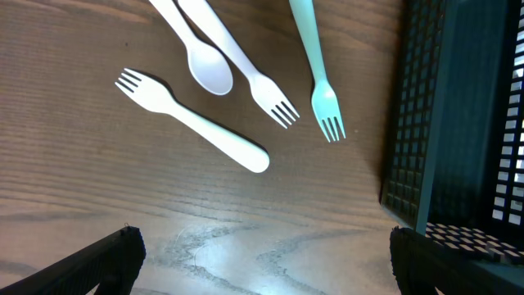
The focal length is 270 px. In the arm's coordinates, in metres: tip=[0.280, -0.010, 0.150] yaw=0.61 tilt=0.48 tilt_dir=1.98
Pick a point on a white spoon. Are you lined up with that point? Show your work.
White spoon: at (210, 69)
Spot straight below the gripper: (244, 185)
Offset right in the image ≈ -0.034 m
Offset up in the image ≈ 0.109 m
Image right, in the arm's axes = (cos(yaw), sin(yaw)) = (cos(0.61), sin(0.61)) = (0.820, 0.573)
Image up, in the arm's axes = (-sin(yaw), cos(yaw)) = (-0.573, 0.820)
Move = offset right * image right + offset up * image up = -0.034 * (0.820, 0.573) + 0.109 * (-0.573, 0.820) = (-0.090, 0.070) m
New position = tip + move = (0.280, -0.010) + (-0.090, 0.070) = (0.190, 0.060) m
Length of the move = sqrt((-0.090)^2 + 0.070^2) = 0.114 m
Lined up (within 0.02 m)? 0.114 >= 0.02, so no
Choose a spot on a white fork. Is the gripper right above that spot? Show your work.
White fork: at (144, 90)
Spot straight below the gripper: (244, 185)
Offset right in the image ≈ -0.093 m
Offset up in the image ≈ 0.088 m
Image right, in the arm's axes = (cos(yaw), sin(yaw)) = (cos(0.61), sin(0.61)) = (0.820, 0.573)
Image up, in the arm's axes = (-sin(yaw), cos(yaw)) = (-0.573, 0.820)
Move = offset right * image right + offset up * image up = -0.093 * (0.820, 0.573) + 0.088 * (-0.573, 0.820) = (-0.127, 0.019) m
New position = tip + move = (0.280, -0.010) + (-0.127, 0.019) = (0.153, 0.009) m
Length of the move = sqrt((-0.127)^2 + 0.019^2) = 0.128 m
Lined up (within 0.02 m)? 0.128 >= 0.02, so no
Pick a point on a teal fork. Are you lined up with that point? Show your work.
Teal fork: at (324, 102)
Spot straight below the gripper: (244, 185)
Offset right in the image ≈ 0.076 m
Offset up in the image ≈ 0.080 m
Image right, in the arm's axes = (cos(yaw), sin(yaw)) = (cos(0.61), sin(0.61)) = (0.820, 0.573)
Image up, in the arm's axes = (-sin(yaw), cos(yaw)) = (-0.573, 0.820)
Move = offset right * image right + offset up * image up = 0.076 * (0.820, 0.573) + 0.080 * (-0.573, 0.820) = (0.016, 0.109) m
New position = tip + move = (0.280, -0.010) + (0.016, 0.109) = (0.296, 0.099) m
Length of the move = sqrt(0.016^2 + 0.109^2) = 0.110 m
Lined up (within 0.02 m)? 0.110 >= 0.02, so no
